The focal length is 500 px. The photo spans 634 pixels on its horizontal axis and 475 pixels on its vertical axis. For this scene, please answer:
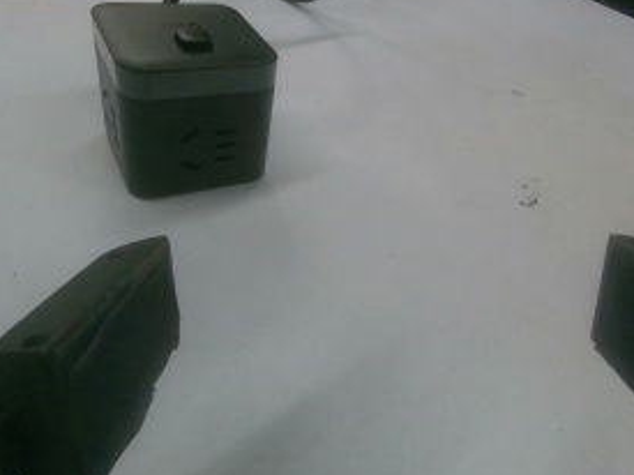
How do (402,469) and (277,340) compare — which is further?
(277,340)

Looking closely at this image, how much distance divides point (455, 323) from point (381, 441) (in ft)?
0.19

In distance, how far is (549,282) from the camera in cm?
21.1

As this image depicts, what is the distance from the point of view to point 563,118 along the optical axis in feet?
1.08

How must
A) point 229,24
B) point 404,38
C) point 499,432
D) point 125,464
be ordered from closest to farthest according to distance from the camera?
point 125,464 < point 499,432 < point 229,24 < point 404,38

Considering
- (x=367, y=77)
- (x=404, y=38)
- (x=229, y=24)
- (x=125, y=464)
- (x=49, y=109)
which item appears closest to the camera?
(x=125, y=464)

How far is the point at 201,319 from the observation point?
170 mm

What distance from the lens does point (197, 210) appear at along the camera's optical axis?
20.7 centimetres

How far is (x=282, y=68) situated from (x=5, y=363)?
0.914 ft

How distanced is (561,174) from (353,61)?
0.15m

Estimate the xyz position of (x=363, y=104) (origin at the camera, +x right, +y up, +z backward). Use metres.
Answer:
(0.028, 0.079, -0.294)

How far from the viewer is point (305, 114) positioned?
0.28 m

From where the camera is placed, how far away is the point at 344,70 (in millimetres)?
324

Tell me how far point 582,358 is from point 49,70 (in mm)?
287

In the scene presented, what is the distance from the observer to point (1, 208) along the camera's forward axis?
0.19 meters

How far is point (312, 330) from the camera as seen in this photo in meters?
0.17

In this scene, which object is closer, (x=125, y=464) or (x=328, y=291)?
(x=125, y=464)

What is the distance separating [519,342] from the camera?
0.605ft

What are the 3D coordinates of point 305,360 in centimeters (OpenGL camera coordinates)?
(-0.4, -4.0, -16.4)

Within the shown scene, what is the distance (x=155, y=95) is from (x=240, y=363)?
9.6 centimetres

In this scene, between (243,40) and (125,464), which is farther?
(243,40)

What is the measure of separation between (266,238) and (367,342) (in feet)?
0.19

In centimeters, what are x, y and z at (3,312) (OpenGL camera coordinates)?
(-9.8, -2.3, -16.0)
